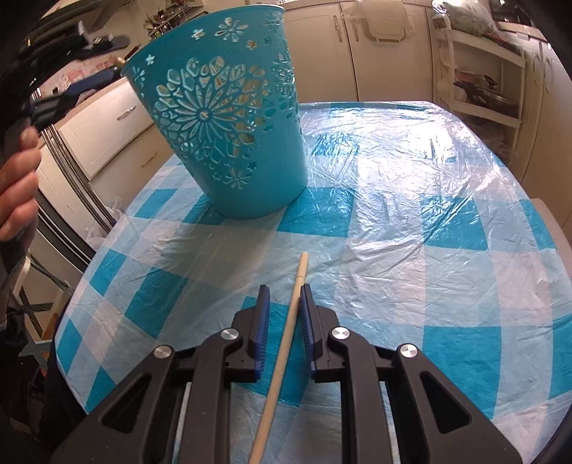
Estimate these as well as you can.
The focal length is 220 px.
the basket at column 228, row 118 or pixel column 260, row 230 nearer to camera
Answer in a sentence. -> The basket at column 228, row 118 and pixel column 260, row 230 differ in depth, and the closer of them is the basket at column 228, row 118.
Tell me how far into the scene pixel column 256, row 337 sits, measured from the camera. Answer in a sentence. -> Pixel column 256, row 337 lies at roughly 7.9 cm from the camera.
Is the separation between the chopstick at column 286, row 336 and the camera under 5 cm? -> No
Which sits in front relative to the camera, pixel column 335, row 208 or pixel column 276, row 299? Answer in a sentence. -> Looking at pixel column 335, row 208 and pixel column 276, row 299, the camera sits closer to pixel column 276, row 299.
